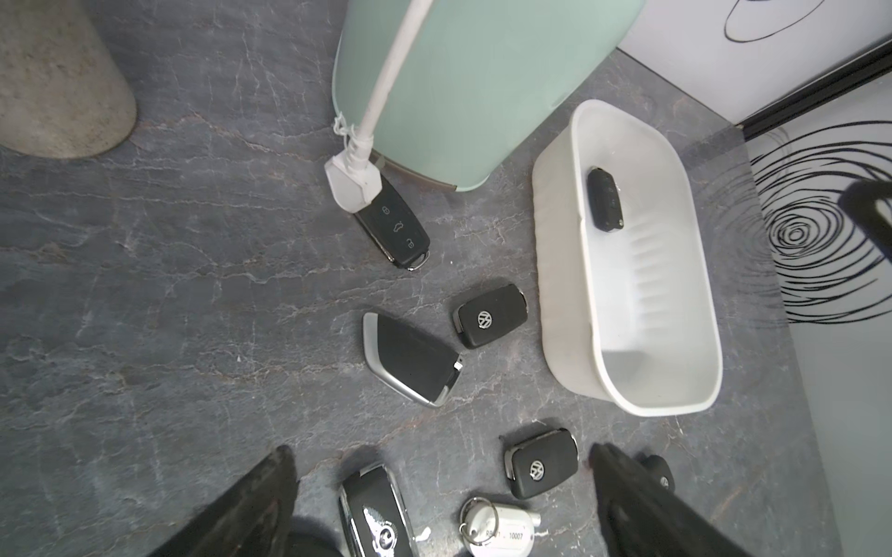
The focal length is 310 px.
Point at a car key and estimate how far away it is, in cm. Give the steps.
Location: (388, 221)
Edge pixels: (375, 242), (412, 211)
Size in pixels = √((412 − 375)² + (242 − 211)²) = 48 px
Real size ≈ 3.4 cm
Depth = focal length × real size / size in pixels = 310 × 3.4 / 48 = 22.0 cm
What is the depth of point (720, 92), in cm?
55.8
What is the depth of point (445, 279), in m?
0.247
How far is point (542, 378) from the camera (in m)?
0.267
